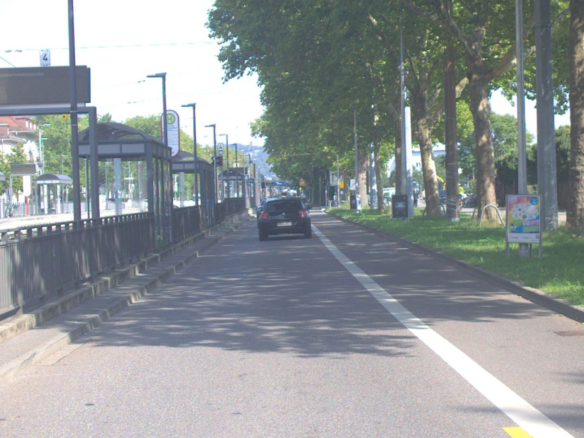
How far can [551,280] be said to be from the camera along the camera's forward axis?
20570 mm

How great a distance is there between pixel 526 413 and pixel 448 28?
4071 centimetres

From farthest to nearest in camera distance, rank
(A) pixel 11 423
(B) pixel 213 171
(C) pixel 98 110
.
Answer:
1. (B) pixel 213 171
2. (C) pixel 98 110
3. (A) pixel 11 423

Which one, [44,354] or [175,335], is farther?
[175,335]

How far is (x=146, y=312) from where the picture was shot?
19.5 m

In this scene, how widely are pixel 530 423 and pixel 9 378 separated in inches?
171

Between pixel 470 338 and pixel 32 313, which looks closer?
pixel 470 338

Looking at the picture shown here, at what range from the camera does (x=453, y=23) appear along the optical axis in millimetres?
45658

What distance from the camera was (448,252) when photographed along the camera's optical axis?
29844 mm

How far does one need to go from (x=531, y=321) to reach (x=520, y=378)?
4.94 meters

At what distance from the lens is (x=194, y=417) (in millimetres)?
9785

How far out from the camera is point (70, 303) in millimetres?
17498

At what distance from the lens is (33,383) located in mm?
11747

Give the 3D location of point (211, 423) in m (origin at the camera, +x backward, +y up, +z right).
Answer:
(-9.39, -1.36, -0.54)

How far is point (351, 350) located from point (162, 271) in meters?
14.3

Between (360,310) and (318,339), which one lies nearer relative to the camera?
(318,339)

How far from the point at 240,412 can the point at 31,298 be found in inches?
237

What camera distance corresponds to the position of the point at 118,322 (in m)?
17.8

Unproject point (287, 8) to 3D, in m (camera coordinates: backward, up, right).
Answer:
(-43.36, 6.48, -0.14)

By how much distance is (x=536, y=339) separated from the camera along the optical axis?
47.1 ft

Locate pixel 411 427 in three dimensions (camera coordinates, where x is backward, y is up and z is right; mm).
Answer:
(-9230, -1370, 792)

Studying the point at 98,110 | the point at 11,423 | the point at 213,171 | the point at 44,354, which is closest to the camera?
the point at 11,423

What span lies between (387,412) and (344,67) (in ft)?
180
